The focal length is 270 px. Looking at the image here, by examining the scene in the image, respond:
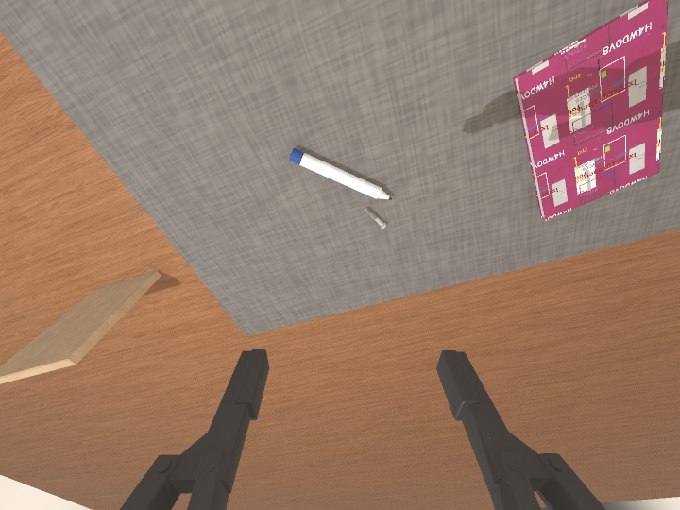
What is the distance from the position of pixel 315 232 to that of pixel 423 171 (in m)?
0.177

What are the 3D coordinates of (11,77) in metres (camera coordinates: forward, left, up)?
(0.860, 1.065, 0.575)

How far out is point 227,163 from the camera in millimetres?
355

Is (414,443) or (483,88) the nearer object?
(483,88)

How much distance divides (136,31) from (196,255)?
0.284 m

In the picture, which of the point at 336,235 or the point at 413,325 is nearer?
the point at 336,235

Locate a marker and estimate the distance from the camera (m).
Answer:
(337, 175), 0.344 m

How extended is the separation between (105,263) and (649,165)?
5.815ft

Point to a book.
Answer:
(596,110)

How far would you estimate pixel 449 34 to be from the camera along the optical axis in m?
0.278

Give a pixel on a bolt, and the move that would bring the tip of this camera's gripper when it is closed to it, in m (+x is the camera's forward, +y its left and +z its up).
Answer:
(375, 218), offset (0.257, -0.045, 0.104)

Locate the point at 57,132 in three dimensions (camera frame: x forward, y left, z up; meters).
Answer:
(0.948, 1.012, 0.437)

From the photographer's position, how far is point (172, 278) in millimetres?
1301

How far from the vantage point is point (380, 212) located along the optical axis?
388 millimetres

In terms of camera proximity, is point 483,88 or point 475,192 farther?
point 475,192

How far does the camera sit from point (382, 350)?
1.572m

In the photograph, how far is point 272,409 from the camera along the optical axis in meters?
1.960

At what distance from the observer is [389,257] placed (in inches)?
16.98

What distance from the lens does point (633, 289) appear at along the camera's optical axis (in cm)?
128.6

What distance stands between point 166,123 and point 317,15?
21.7 centimetres
